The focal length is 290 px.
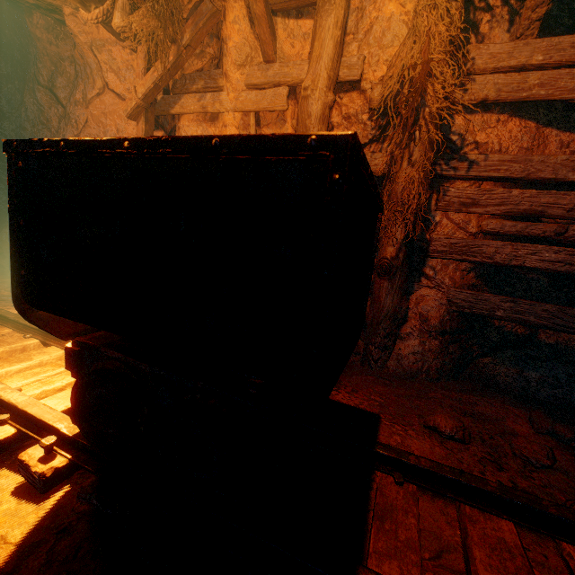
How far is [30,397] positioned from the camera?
5.50ft

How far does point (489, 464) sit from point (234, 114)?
4379mm

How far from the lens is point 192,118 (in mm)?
4152

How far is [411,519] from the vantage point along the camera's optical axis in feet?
4.26

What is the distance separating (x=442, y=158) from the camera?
292 centimetres

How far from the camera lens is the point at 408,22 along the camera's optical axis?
2.91 meters

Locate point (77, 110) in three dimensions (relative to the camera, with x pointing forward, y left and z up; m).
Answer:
(5.07, 3.70, 3.13)

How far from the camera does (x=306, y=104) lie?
306 cm

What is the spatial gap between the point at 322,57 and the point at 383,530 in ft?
12.7

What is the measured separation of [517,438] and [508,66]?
3210 mm

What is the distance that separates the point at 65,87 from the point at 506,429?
8.21 metres

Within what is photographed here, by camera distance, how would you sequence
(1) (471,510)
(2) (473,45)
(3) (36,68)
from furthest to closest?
(3) (36,68)
(2) (473,45)
(1) (471,510)

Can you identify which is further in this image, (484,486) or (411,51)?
(411,51)

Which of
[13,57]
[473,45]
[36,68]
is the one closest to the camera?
[473,45]

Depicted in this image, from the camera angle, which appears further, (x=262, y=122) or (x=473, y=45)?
(x=262, y=122)

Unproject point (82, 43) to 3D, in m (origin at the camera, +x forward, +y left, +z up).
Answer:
(4.56, 3.26, 3.87)

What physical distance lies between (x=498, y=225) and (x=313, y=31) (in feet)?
9.05

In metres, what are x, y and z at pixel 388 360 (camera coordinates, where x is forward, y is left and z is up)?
(3.06, -1.08, -0.78)

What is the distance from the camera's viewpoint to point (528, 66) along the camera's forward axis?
2.61 meters

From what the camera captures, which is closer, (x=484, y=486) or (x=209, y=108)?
(x=484, y=486)

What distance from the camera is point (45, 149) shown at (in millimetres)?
1113

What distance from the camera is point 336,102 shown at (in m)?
3.40

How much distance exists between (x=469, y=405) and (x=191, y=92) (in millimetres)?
4971
